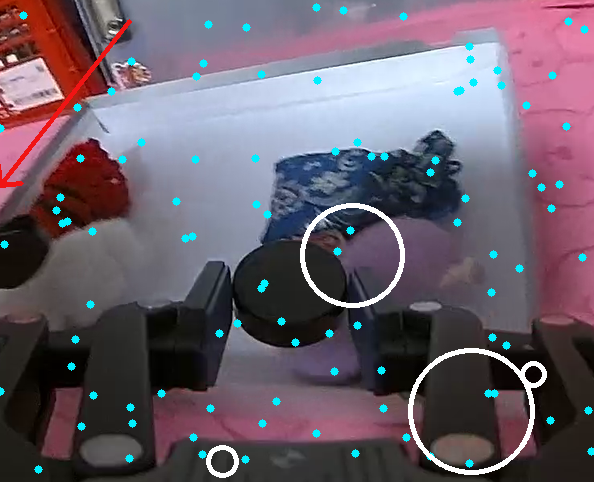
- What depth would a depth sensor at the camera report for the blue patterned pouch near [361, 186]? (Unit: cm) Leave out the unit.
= 25.8
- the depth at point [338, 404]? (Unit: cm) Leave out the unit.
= 21.6
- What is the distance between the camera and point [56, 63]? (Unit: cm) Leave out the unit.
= 47.1
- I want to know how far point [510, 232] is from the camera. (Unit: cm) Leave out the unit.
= 26.0
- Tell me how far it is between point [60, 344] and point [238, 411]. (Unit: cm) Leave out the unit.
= 15.3
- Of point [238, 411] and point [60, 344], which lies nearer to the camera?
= point [60, 344]
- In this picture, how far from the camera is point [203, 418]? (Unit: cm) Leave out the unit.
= 24.3
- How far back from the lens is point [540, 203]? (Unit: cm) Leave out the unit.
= 27.1
